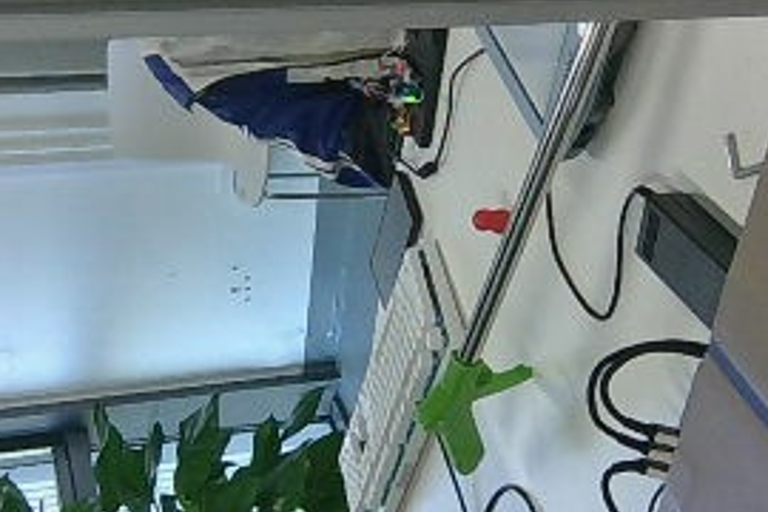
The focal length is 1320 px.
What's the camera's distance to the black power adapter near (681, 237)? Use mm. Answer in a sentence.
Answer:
The black power adapter near (681, 237) appears at a camera distance of 821mm.
